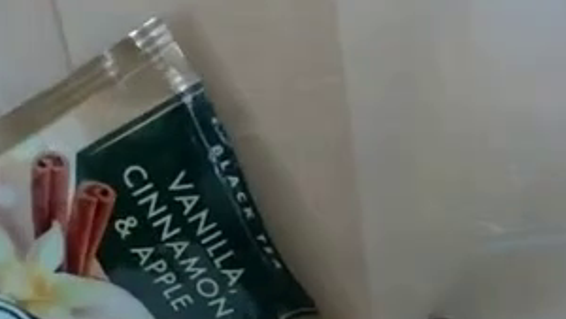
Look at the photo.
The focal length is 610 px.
Question: i need the depth for the spot at pixel 291,244
Report lengths in m. Reply in plain English.
Answer: Its depth is about 0.099 meters.

Question: i need the depth for the spot at pixel 306,33
Report lengths in m. Reply in plain English.
Answer: Its depth is about 0.091 meters.

Question: i need the depth for the spot at pixel 457,10
Report lengths in m. Reply in plain English.
Answer: Its depth is about 0.087 meters.

Question: i need the depth for the spot at pixel 44,34
Report lengths in m. Reply in plain English.
Answer: Its depth is about 0.096 meters.

Question: i need the depth for the spot at pixel 361,218
Report lengths in m. Reply in plain English.
Answer: Its depth is about 0.096 meters.

Question: i need the depth for the spot at pixel 493,29
Report lengths in m. Reply in plain English.
Answer: Its depth is about 0.087 meters.

Question: I need to know if the spot at pixel 542,287 is closer than 0.05 meters to the camera. Write 1 for yes and 0 for no.
Answer: 0

Question: Distance between the spot at pixel 306,33 and the spot at pixel 542,287 please
Report lengths in m. Reply in plain English.
Answer: Just about 0.054 meters.

